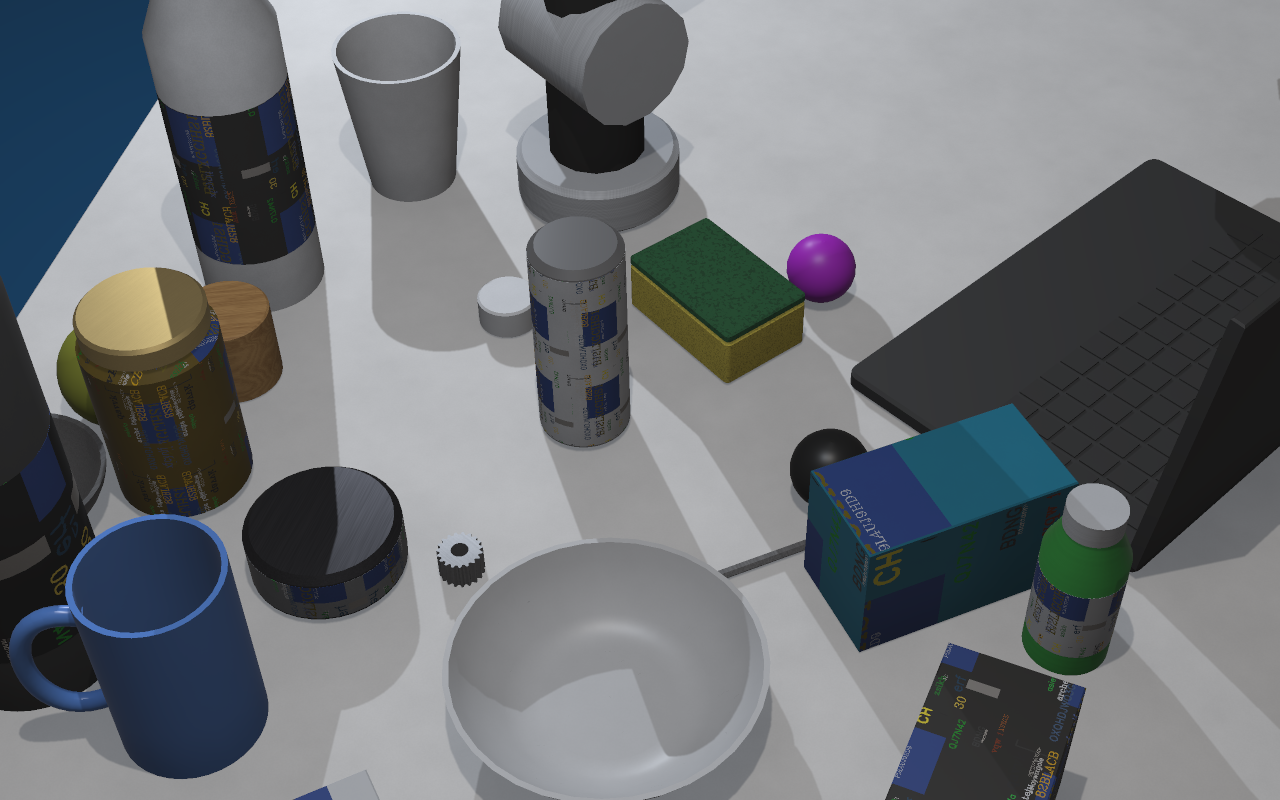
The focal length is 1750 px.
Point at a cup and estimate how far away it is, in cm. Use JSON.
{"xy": [403, 111], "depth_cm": 111.5}
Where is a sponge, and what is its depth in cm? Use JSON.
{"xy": [717, 299], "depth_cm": 104.2}
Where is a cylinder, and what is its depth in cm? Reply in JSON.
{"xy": [505, 307], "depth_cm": 107.0}
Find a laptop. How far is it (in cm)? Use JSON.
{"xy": [1116, 348], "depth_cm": 104.6}
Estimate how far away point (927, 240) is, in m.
1.14
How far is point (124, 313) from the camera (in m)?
0.91
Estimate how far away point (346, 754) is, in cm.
86.6
